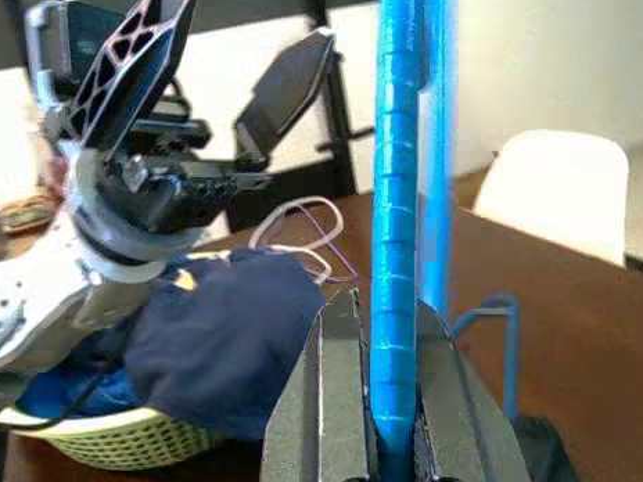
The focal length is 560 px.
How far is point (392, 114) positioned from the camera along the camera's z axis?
0.081 metres

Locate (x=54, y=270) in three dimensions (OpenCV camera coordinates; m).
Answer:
(-0.130, 0.014, 0.273)

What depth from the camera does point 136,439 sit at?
449mm

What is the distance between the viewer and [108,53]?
214 millimetres

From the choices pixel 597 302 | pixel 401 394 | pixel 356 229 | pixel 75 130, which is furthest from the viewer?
pixel 356 229

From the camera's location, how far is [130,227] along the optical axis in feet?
0.829

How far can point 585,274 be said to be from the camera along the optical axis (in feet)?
2.356

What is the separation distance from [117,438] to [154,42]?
13.84 inches

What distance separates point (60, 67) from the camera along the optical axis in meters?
0.256

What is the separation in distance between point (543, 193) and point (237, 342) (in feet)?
2.325

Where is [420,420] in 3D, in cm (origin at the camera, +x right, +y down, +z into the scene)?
(1.3, 2.3, 7.3)

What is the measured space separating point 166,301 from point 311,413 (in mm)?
435

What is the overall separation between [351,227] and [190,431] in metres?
0.501

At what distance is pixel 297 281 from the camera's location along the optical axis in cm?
48.7

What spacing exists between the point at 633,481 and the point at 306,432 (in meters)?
0.440

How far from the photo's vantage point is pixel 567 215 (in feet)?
3.062

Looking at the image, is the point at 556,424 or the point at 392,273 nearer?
the point at 392,273

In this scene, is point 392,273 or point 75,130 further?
point 75,130

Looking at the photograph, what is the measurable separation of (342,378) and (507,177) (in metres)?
0.996

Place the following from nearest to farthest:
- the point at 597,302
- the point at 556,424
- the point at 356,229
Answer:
1. the point at 556,424
2. the point at 597,302
3. the point at 356,229

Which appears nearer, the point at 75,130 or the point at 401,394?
the point at 401,394

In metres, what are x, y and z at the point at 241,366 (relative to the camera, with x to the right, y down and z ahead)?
(-0.060, 0.095, 0.428)

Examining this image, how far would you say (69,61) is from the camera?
0.253 m
